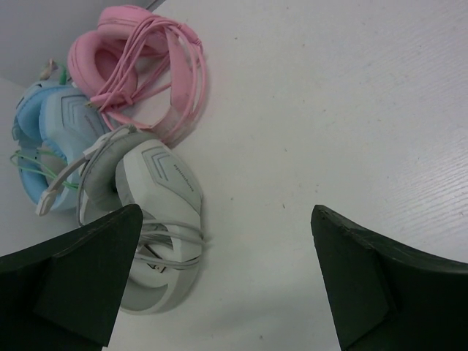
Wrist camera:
Operator: how far sideways is the pink headphones located at (130, 33) from the tool tip
Options: right: 0.130m | left: 0.130m
Robot: left: 0.130m
Operator: To grab the blue headphones located at (54, 118), do I steer left or right?
Options: right | left
Robot: left
Operator: I need the approach-axis distance from the fingertips to the pink headphones located at (130, 33).
Options: 0.495m | 0.175m | 0.294m
Robot: 0.294m
